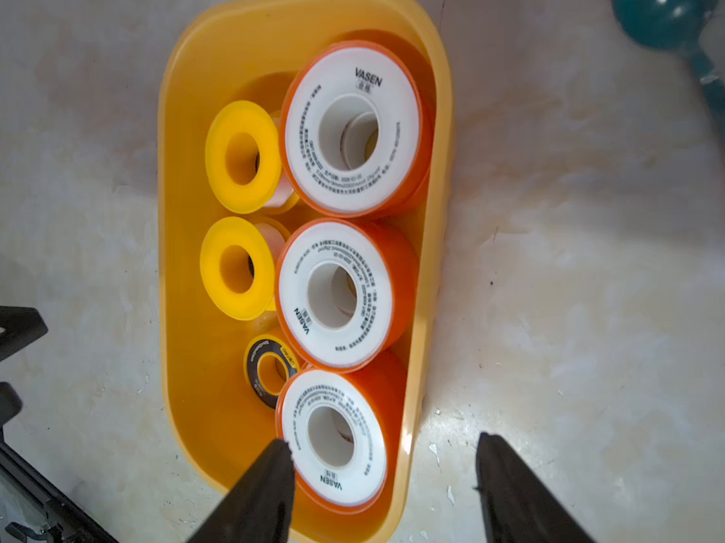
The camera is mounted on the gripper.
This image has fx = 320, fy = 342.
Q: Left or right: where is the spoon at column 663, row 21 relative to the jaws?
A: Pretty sure it's right.
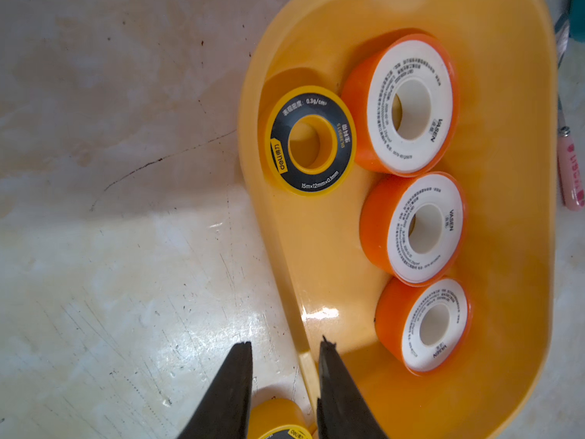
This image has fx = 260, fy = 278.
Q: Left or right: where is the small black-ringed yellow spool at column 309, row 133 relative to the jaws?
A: Pretty sure it's right.
